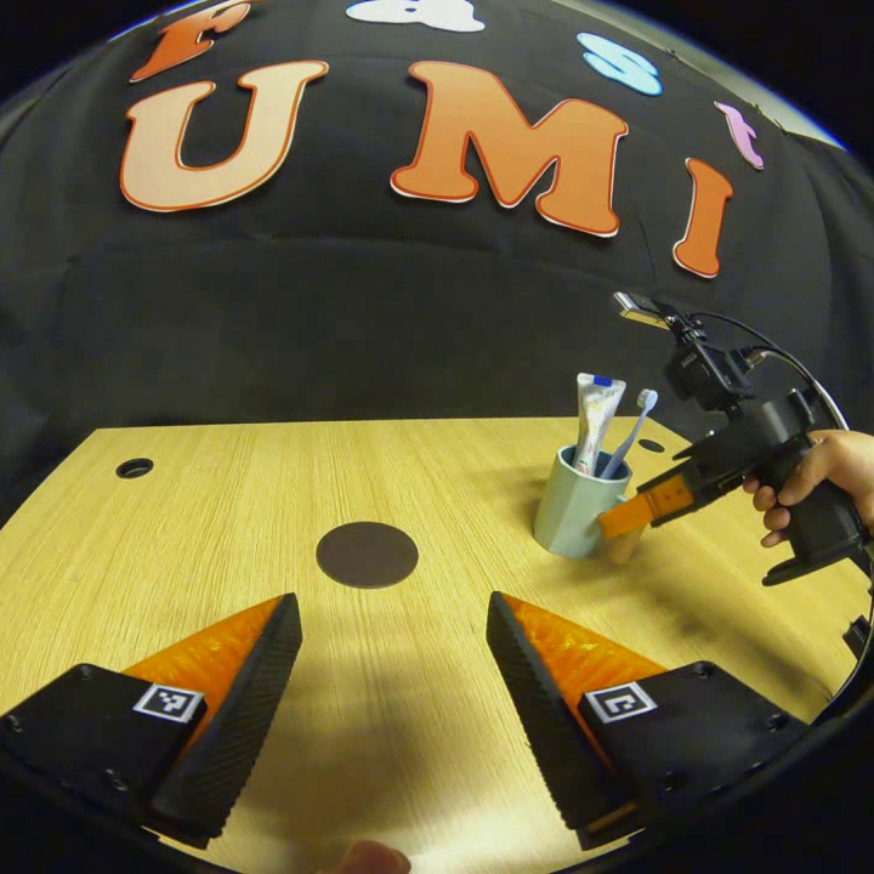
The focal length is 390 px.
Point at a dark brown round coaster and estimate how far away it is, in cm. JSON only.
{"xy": [364, 548], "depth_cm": 36.8}
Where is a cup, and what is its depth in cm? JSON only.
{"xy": [580, 495], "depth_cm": 33.9}
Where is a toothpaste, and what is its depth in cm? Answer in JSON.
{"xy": [602, 390], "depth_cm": 33.1}
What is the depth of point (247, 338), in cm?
52.8
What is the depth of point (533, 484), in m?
0.500
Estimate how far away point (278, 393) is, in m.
0.591
